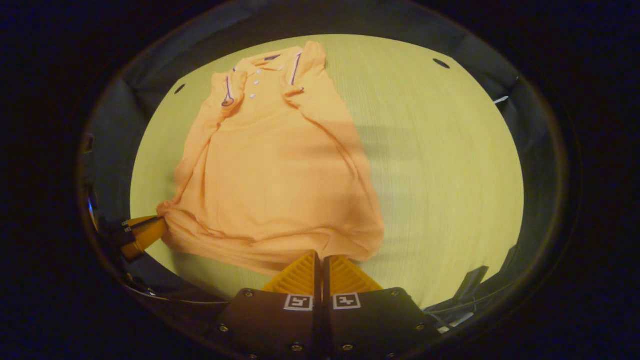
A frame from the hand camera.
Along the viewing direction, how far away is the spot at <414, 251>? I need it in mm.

153 millimetres

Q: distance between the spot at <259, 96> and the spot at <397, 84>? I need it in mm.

235 millimetres

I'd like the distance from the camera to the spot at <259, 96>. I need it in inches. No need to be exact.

8 inches

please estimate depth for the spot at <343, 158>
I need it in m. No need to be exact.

0.18 metres

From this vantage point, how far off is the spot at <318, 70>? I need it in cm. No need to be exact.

21 centimetres

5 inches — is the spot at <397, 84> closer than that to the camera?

No

